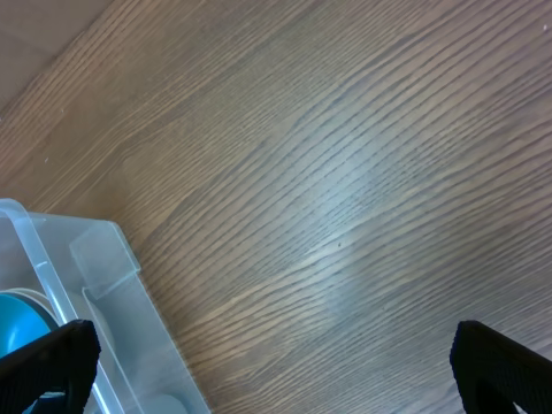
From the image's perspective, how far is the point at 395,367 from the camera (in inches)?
13.58

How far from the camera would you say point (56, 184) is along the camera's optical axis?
1.512 ft

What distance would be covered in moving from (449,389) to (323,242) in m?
0.170

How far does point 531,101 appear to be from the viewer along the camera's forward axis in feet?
1.035

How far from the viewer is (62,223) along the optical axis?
368 mm

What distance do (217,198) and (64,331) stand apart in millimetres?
317

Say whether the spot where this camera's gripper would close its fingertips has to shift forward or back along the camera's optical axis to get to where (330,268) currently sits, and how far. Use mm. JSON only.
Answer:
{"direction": "forward", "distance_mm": 268}

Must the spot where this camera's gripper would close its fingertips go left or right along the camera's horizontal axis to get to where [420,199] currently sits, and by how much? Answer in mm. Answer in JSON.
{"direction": "right", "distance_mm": 133}

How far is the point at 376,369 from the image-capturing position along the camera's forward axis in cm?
35.0

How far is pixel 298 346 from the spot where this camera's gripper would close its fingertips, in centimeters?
29.6

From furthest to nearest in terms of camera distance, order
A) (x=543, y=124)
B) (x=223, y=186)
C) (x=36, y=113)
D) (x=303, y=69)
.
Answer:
(x=36, y=113)
(x=223, y=186)
(x=303, y=69)
(x=543, y=124)

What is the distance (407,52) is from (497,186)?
145 mm

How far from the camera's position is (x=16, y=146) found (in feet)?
1.579

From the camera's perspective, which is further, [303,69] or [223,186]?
[223,186]

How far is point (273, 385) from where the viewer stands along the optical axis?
378 millimetres

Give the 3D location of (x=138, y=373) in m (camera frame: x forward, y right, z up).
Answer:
(0.422, -0.157, -0.190)

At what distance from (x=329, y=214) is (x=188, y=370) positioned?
232mm

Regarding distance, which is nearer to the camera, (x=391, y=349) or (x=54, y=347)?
(x=54, y=347)

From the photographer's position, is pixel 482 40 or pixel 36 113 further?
pixel 36 113

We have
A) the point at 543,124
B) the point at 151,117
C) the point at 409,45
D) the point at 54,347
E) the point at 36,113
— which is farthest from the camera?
the point at 36,113

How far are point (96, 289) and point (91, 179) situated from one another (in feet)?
0.428

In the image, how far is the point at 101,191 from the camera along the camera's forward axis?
441mm

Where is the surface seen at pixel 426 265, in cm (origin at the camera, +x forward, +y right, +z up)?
(33.8, 13.5, -5.2)

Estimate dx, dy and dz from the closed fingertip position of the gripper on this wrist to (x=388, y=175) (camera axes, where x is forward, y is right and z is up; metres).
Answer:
(0.253, 0.106, 0.064)

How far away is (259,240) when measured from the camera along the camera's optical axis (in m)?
0.384

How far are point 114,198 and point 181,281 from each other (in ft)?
0.423

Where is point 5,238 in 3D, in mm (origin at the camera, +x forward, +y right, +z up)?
(350, -259, -30)
